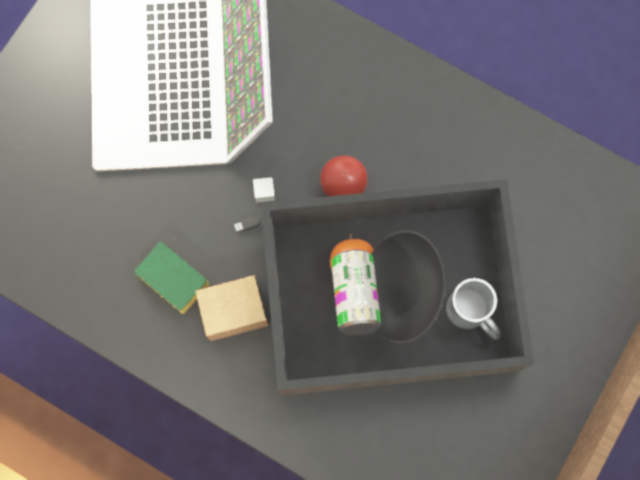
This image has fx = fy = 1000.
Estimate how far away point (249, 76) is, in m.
1.635
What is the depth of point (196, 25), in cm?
179.5
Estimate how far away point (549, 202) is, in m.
1.734
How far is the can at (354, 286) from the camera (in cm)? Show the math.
Real span ~ 13.2 cm
Edge pixels: (351, 250), (360, 334)
Span in pixels = sqrt((360 - 351)**2 + (334 - 250)**2) = 84 px
Distance = focal length * real span / span in pixels = 1000 * 13.2 / 84 = 157.1 cm
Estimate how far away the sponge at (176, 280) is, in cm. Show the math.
Real span ~ 10.9 cm
Edge pixels: (147, 256), (196, 298)
Span in pixels = sqrt((196 - 147)**2 + (298 - 256)**2) = 65 px
Distance = focal length * real span / span in pixels = 1000 * 10.9 / 65 = 167.7 cm
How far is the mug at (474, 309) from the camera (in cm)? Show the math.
Real span ~ 7.8 cm
Edge pixels: (447, 313), (494, 307)
Span in pixels = sqrt((494 - 447)**2 + (313 - 307)**2) = 47 px
Distance = focal length * real span / span in pixels = 1000 * 7.8 / 47 = 166.0 cm
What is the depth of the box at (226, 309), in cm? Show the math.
Real span ~ 9.9 cm
Edge pixels: (202, 316), (261, 300)
Span in pixels = sqrt((261 - 202)**2 + (316 - 300)**2) = 61 px
Distance = focal length * real span / span in pixels = 1000 * 9.9 / 61 = 162.3 cm
